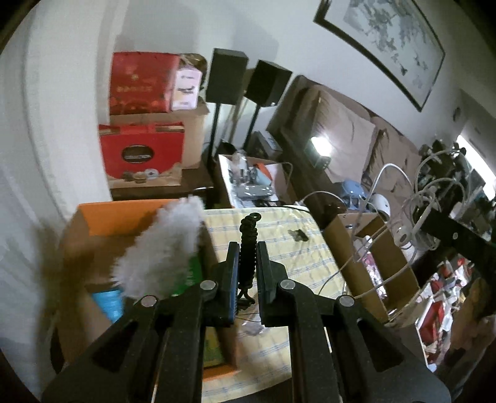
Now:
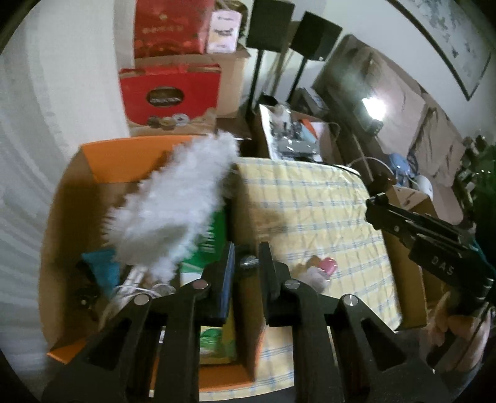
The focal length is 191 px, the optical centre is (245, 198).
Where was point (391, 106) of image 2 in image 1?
[340, 138]
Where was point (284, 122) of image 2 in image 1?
[241, 169]
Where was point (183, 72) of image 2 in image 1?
[152, 131]
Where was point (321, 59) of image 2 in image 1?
[273, 104]
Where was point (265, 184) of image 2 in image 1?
[227, 230]
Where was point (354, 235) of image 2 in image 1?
[306, 261]
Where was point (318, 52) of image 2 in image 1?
[270, 99]
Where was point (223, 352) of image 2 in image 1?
[211, 357]
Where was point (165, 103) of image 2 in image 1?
[137, 159]
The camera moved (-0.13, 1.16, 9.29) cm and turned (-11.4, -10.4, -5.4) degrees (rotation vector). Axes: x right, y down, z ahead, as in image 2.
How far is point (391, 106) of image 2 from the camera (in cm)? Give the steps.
Match in image 1: (340, 138)
Lens distortion: too large to triangulate
Depth: about 67.6 cm
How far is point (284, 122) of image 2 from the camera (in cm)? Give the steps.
Match in image 1: (241, 169)
Lens distortion: too large to triangulate
Depth: about 65.5 cm
